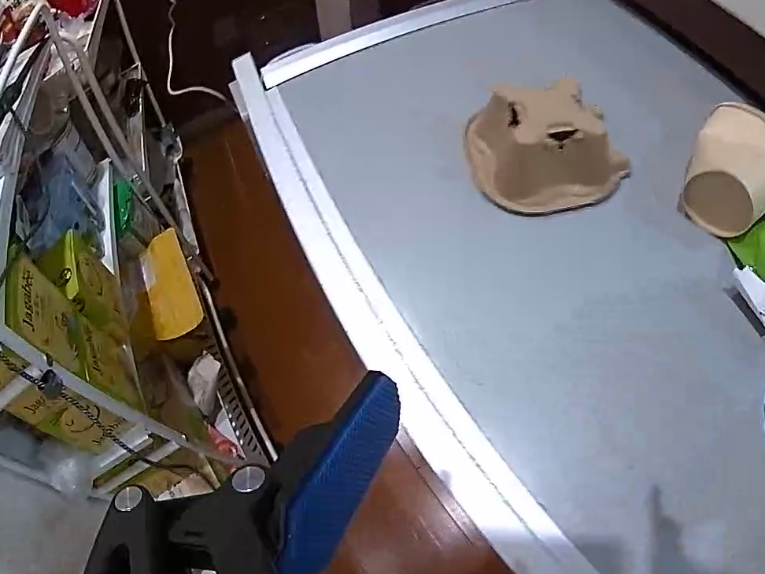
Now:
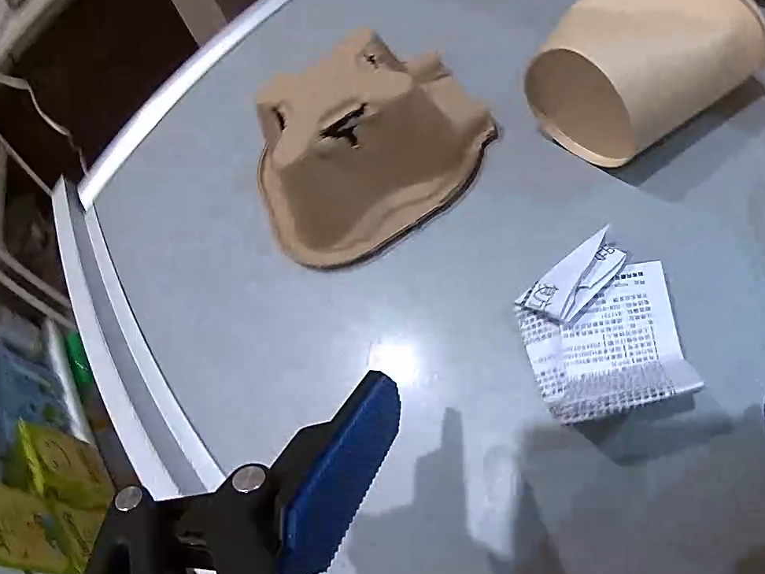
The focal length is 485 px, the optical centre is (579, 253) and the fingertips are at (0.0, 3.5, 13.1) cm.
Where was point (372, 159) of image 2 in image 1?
[565, 161]
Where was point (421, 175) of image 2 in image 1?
[585, 181]
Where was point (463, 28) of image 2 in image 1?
[611, 93]
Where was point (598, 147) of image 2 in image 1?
[718, 225]
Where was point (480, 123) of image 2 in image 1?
[622, 165]
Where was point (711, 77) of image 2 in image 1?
out of view
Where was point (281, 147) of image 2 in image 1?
[517, 130]
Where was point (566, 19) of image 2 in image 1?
[703, 141]
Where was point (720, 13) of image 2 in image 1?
out of view
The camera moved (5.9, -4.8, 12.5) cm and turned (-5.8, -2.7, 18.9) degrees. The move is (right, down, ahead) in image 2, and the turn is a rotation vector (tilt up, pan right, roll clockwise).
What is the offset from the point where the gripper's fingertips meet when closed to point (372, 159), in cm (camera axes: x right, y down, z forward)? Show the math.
Match in image 1: (565, 161)
Lens distortion: too large to triangulate
Estimated depth: about 16.6 cm
Right of the camera: about -7.7 cm
Down from the camera: about -3.5 cm
From the fingertips = (right, down, depth) - fingertips = (-7.7, -3.5, 16.6) - (0.0, 3.5, 13.1) = (-7.7, -7.0, 3.5) cm
Would the fingertips close on that exact spot? no
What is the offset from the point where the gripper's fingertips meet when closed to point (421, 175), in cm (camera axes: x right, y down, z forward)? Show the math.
Match in image 1: (585, 181)
Lens distortion: small
With the camera's turn undone = (585, 181) rotated by (5.8, 2.7, -18.9) degrees = (576, 129)
Parallax in x = 576 - 421 = 155 px
Pixels from centre = 576 - 579 = -3 px
Depth = (focal length * move right - pixels from centre * move ahead) / parallax = (485 * 5.9 - (-3) * 12.5) / 155 = (2861.5 - (-37.5)) / 155 = 2899 / 155 = 18.7 cm
Right of the camera: about -6.4 cm
Down from the camera: about -3.2 cm
From the fingertips = (right, down, depth) - fingertips = (-6.4, -3.2, 18.7) - (0.0, 3.5, 13.1) = (-6.4, -6.7, 5.6) cm
Would the fingertips close on that exact spot? no
